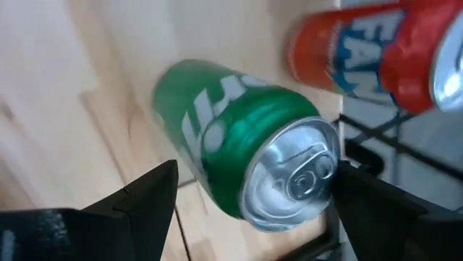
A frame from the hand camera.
Prompt: The green aluminium can seen at (231,156), left or right of the fingertips, and how much? Reply in plain English.
Response: Probably 1.1 cm left.

